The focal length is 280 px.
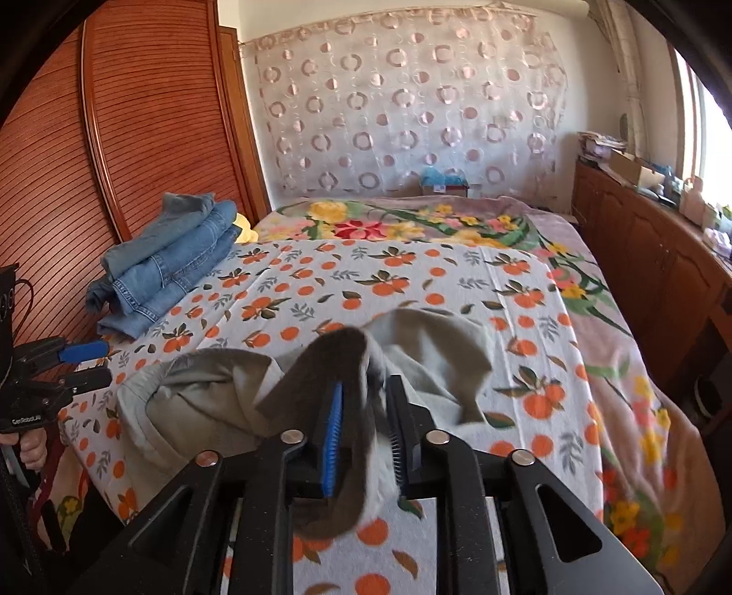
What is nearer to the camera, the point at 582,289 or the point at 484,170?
the point at 582,289

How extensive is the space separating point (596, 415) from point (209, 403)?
0.361 metres

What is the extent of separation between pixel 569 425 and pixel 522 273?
241mm

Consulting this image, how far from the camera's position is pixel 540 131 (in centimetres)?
133.3

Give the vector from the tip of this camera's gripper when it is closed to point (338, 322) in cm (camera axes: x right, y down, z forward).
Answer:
(-3.2, -2.6, 20.5)

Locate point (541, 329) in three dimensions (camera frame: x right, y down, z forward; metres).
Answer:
(0.208, 0.019, 0.283)

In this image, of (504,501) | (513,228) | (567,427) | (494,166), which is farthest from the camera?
(494,166)

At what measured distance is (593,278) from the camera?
2.398 feet

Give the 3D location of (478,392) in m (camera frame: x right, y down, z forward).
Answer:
(0.101, 0.070, 0.228)

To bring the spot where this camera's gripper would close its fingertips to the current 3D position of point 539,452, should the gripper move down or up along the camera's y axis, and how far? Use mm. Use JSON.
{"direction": "down", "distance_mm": 81}

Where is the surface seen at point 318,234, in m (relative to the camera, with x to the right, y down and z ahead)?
(-0.185, -0.315, 1.086)

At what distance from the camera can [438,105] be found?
145.1 cm

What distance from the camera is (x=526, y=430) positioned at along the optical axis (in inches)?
7.87

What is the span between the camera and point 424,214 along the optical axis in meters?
1.152

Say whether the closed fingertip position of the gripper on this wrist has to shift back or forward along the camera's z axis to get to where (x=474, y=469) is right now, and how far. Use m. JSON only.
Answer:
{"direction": "back", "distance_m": 0.069}

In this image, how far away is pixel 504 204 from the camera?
1.161 m

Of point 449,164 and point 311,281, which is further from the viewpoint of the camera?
point 449,164

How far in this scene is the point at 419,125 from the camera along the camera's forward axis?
1.581 meters

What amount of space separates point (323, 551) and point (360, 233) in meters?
1.051

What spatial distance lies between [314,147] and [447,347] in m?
2.082

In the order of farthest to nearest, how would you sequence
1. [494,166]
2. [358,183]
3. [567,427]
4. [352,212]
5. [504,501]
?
[358,183]
[494,166]
[352,212]
[567,427]
[504,501]

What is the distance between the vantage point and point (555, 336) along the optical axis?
272 mm

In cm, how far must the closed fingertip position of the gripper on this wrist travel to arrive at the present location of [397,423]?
4.4

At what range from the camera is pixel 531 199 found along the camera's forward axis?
166.1 cm

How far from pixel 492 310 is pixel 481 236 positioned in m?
0.771

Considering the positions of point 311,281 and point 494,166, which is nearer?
point 311,281

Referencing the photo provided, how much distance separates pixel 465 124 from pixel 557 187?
806mm
